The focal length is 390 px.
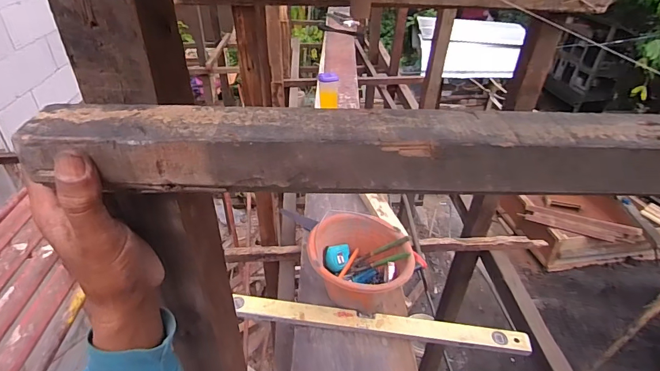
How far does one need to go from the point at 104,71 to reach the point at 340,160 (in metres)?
0.16

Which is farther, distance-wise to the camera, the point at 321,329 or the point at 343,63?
the point at 343,63

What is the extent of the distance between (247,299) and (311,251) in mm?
213

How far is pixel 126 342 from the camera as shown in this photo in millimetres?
286

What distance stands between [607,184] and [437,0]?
677mm

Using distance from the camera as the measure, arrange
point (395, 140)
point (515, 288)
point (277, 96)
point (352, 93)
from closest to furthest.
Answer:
point (395, 140) → point (515, 288) → point (277, 96) → point (352, 93)

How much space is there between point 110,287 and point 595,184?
32.3 cm

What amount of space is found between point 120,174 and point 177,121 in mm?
47

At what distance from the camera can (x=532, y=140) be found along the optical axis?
24.0 cm

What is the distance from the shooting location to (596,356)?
2.31 metres

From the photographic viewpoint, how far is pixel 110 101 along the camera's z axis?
0.864 feet

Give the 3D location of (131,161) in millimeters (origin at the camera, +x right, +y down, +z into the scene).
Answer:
(-118, -14, 233)

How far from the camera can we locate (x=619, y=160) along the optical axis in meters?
0.24

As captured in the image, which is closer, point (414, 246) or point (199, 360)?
point (199, 360)

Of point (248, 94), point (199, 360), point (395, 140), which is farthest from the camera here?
point (248, 94)

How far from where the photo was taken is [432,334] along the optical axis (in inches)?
37.20

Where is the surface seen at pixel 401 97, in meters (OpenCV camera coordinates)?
(0.419, -0.521, 2.321)

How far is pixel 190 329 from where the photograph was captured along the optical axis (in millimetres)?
413

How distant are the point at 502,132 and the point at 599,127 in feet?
0.22

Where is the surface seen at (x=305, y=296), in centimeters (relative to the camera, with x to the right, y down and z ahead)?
(-6.6, 29.8, 105.9)

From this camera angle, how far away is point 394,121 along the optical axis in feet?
0.83

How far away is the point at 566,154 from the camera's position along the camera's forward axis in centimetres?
24.1
